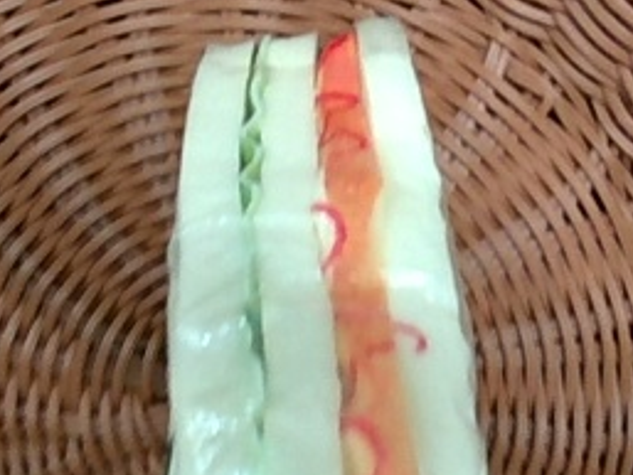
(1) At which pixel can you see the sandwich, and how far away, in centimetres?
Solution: (328, 375), 15cm
